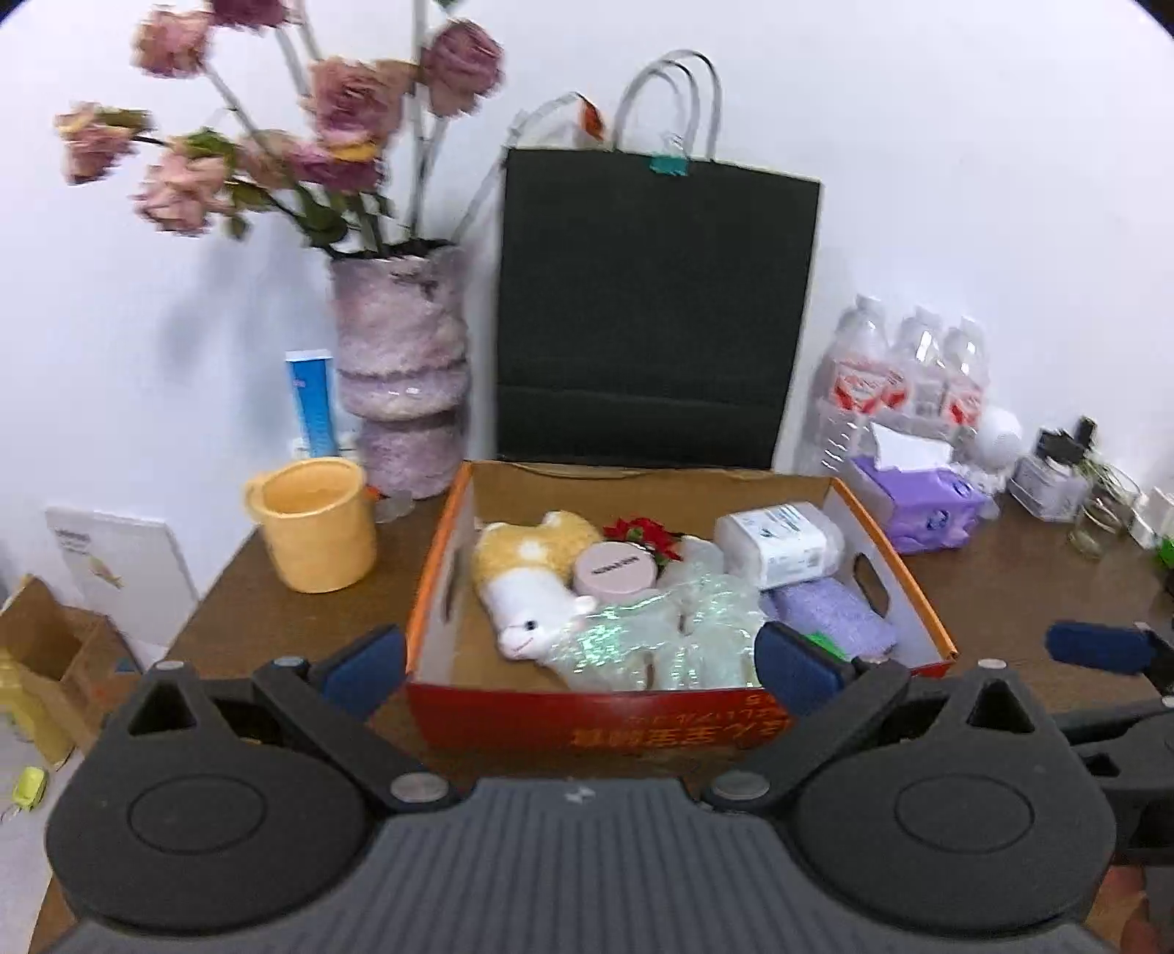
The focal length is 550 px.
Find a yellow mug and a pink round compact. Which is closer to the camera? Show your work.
Yellow mug: pixel (299, 494), depth ≈ 43.0 cm
Pink round compact: pixel (613, 571), depth ≈ 36.9 cm
Compare the depths: 36.9 < 43.0
Closer to the camera: pink round compact
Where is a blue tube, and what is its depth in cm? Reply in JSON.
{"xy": [307, 365], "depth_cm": 47.2}
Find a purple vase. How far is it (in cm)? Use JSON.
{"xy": [401, 349], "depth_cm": 43.4}
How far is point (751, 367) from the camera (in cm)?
43.3
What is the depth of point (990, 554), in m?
0.485
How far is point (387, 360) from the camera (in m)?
0.435
